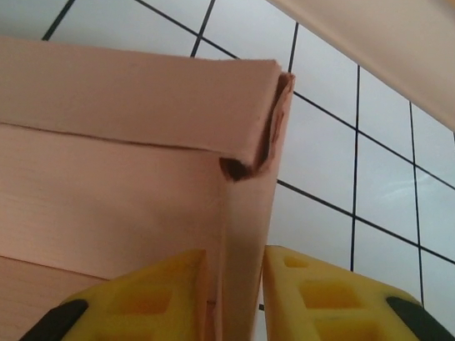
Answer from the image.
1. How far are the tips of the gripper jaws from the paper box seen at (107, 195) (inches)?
approximately 2.5 inches
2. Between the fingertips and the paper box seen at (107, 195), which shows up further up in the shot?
the paper box seen at (107, 195)
